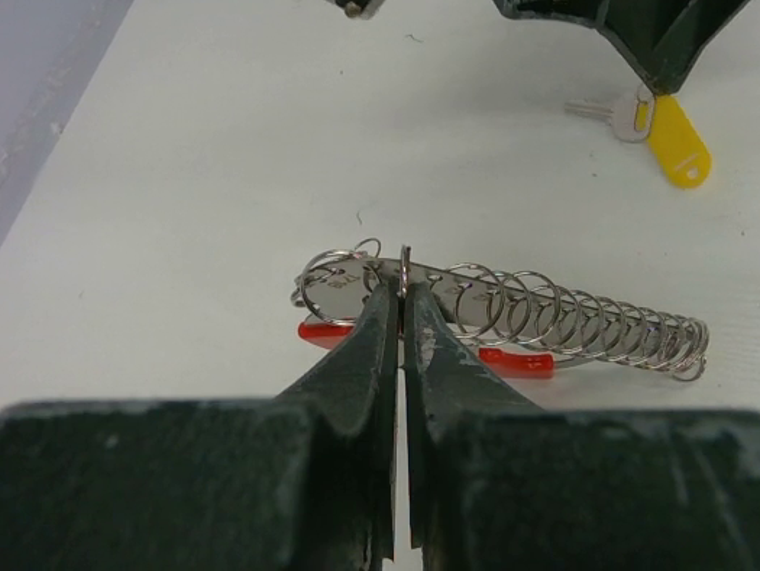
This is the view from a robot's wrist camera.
Input: If one sentence says the yellow tag at (678, 147) is not left of centre and another says the yellow tag at (678, 147) is not right of centre, which sentence is wrong, the first or the second?
Output: the second
Input: If the photo were flipped horizontally, which side would the yellow tag at (678, 147) be on, right or left?
Output: left
Input: Sharing only one half of the picture, right or left, which half would mostly leave out the silver key at (620, 113)?
Output: left
